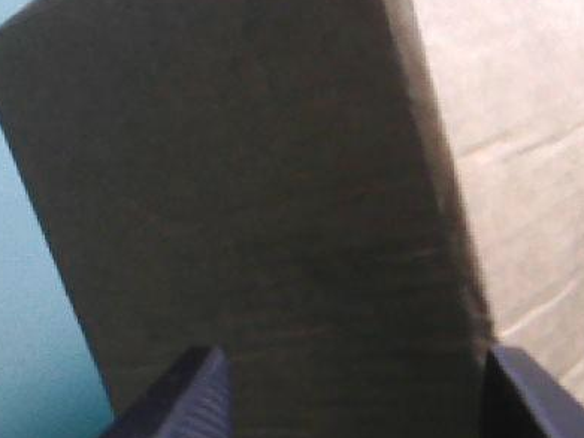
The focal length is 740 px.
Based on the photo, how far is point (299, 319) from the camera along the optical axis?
14.1cm

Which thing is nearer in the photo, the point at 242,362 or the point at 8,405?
the point at 242,362

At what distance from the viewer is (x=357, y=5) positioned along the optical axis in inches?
4.41

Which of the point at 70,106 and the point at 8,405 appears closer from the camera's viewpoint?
the point at 70,106

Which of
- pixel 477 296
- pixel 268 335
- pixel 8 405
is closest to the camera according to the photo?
pixel 477 296

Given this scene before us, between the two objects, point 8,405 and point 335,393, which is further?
point 8,405

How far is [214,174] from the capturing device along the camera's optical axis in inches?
5.56

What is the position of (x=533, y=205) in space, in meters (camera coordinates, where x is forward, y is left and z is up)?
(0.137, -0.046, 0.003)

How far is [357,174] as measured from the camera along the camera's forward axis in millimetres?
123

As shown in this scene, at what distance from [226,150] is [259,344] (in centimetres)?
4.0

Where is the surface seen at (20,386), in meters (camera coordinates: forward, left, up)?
(0.399, 0.139, -0.086)

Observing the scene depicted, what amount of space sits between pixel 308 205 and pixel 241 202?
0.015 metres

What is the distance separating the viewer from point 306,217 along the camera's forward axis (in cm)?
13.2

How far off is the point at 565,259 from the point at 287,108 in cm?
6.4

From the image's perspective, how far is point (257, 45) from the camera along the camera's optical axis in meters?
0.125

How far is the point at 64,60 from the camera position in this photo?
155 millimetres

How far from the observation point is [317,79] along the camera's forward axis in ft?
0.397

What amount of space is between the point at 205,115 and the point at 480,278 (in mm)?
58

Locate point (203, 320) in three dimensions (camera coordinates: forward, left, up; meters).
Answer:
(0.157, 0.018, -0.021)

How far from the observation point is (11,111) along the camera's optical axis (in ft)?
0.565

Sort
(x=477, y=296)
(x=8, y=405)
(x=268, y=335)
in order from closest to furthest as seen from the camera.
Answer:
(x=477, y=296) → (x=268, y=335) → (x=8, y=405)

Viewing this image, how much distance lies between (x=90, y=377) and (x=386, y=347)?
32.1 cm
